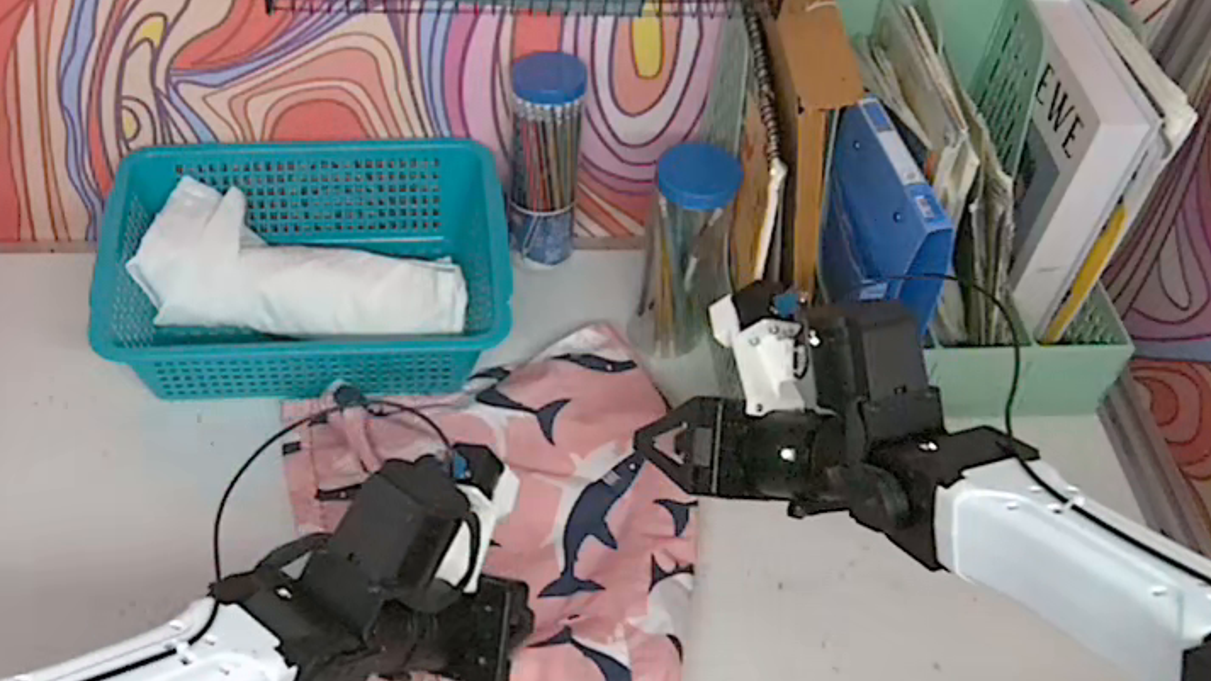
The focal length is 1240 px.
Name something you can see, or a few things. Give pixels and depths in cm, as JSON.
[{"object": "stack of worn papers", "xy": [984, 291], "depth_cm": 102.0}, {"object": "white folded cloth", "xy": [199, 262], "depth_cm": 111.7}, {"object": "blue lid pencil tube", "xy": [549, 119], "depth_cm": 109.3}, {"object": "white yellow book", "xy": [1109, 116], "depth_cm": 94.4}]
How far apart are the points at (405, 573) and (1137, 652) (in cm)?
35.5
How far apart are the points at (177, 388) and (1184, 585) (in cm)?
77.6
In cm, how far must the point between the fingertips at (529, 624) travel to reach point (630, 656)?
9.3
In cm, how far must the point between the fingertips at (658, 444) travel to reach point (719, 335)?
10.3
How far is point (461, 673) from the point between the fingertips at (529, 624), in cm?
10.5
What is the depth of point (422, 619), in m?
0.733
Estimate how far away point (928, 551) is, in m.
0.667
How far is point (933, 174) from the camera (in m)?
0.973
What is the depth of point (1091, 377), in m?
1.057
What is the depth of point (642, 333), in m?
1.151
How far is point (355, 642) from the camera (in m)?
0.654
